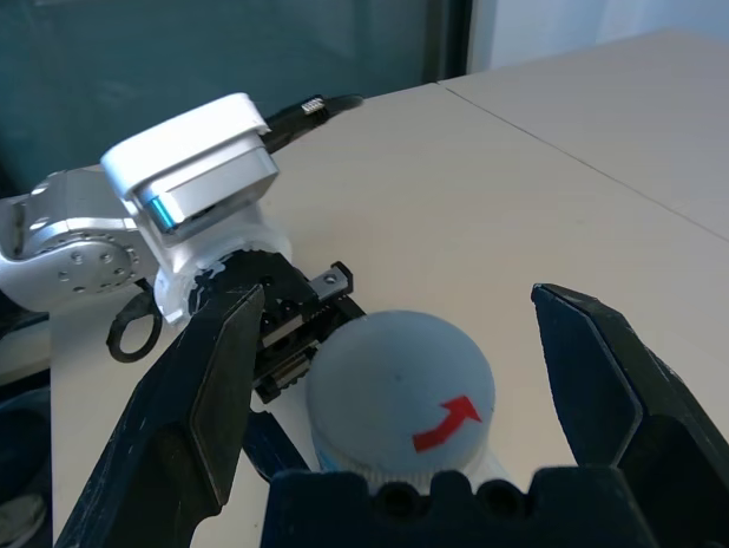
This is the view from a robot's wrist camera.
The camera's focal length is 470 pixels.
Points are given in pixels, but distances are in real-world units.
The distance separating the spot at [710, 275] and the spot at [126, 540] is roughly 46.6cm.
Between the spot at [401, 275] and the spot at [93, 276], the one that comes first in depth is the spot at [93, 276].
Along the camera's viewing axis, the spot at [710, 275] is 39.3cm out.
